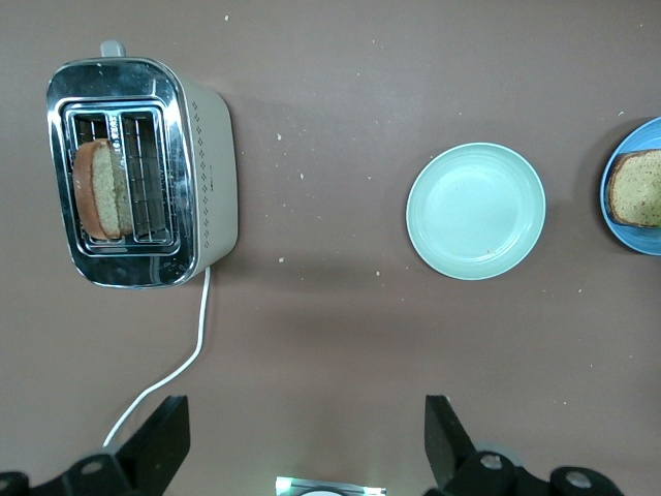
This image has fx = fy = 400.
[request] How much distance separates the camera from the surface at (171, 386)?
(1) 434 millimeters
(2) 276 millimeters
(3) 683 millimeters
(4) 1076 millimeters
[reply] 3
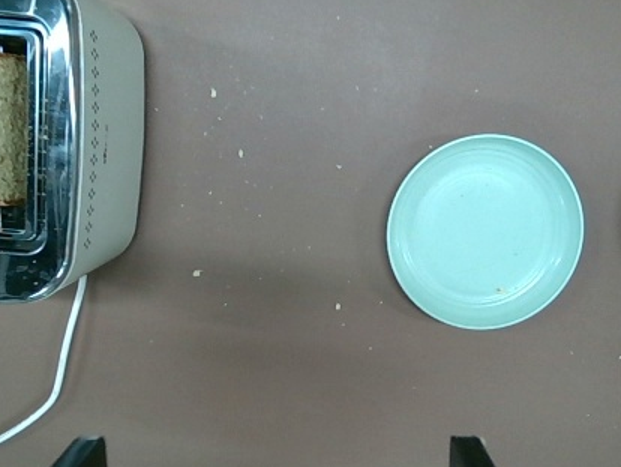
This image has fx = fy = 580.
[request] How much distance separates the camera from the surface at (189, 419)?
(1) 638 millimeters
(2) 1340 millimeters
[reply] 1
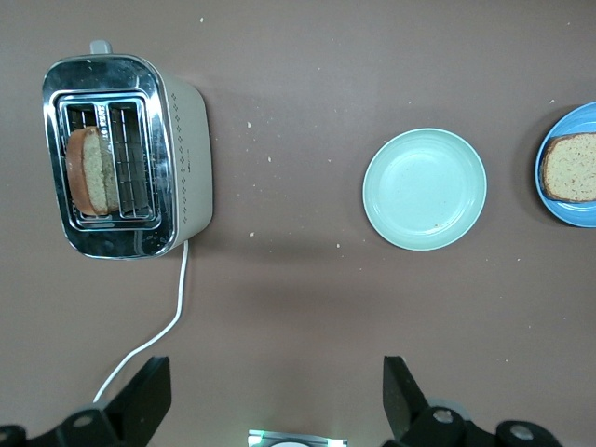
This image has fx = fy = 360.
[request] How much distance separates the camera from the surface at (558, 340)?
(1) 406 millimeters
(2) 1027 millimeters
(3) 646 millimeters
[reply] 3
